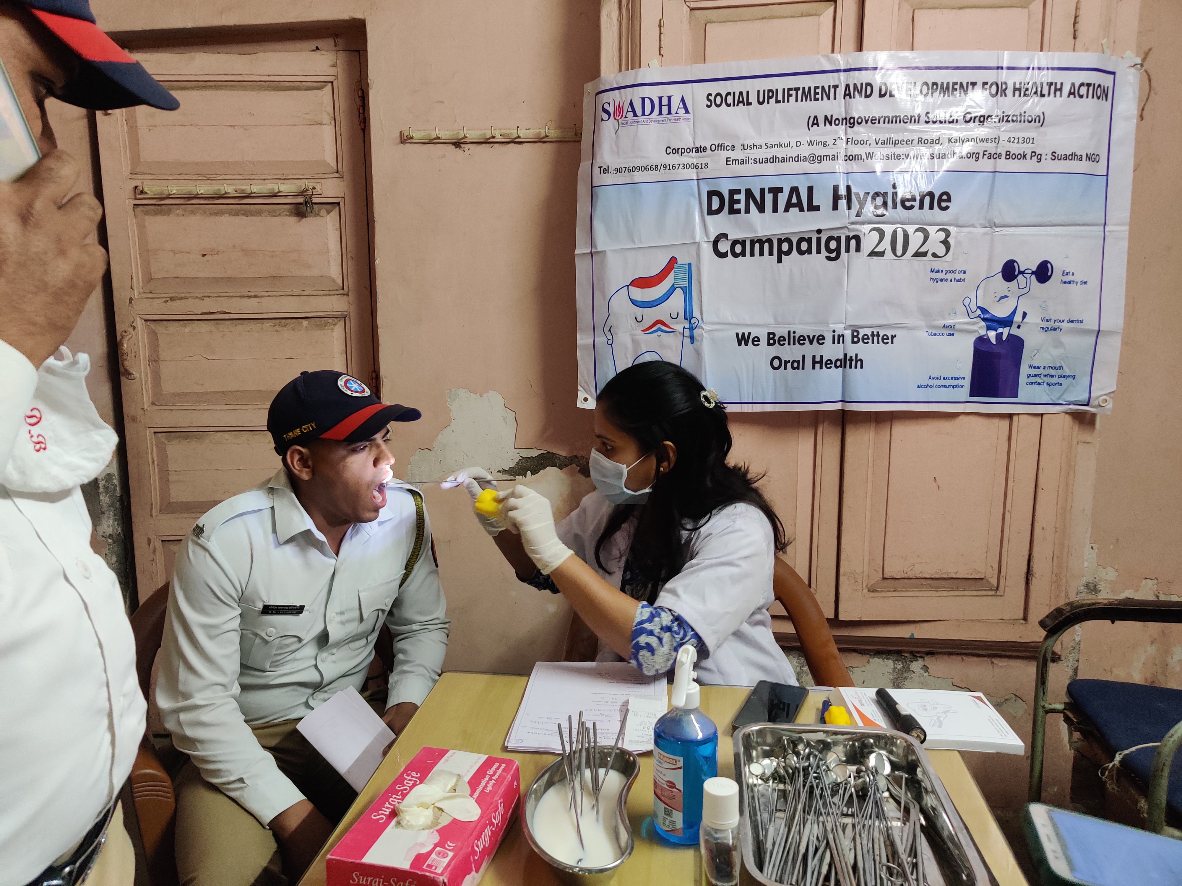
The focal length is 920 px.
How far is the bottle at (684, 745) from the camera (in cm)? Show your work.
Edges: (685, 644), (684, 845)
Physical size ≈ 22.3 cm
Apparent size = √((685 - 684)² + (845 - 644)²) = 201 px
Distance from the camera = focal length × physical size / apparent size = 920 × 22.3 / 201 = 102.1 cm
